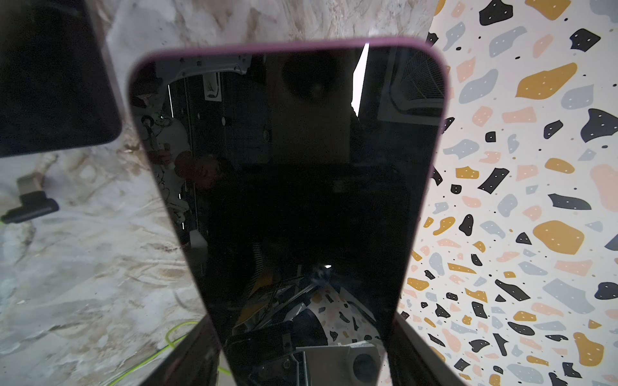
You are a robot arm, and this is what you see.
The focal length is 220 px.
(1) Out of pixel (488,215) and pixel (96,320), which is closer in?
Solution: Pixel (96,320)
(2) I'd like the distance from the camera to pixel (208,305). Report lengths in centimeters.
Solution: 7.5 centimeters
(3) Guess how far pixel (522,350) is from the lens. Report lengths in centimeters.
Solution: 50.3 centimeters
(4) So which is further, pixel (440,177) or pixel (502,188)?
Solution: Pixel (440,177)
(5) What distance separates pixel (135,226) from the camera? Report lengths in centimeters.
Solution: 16.4 centimeters
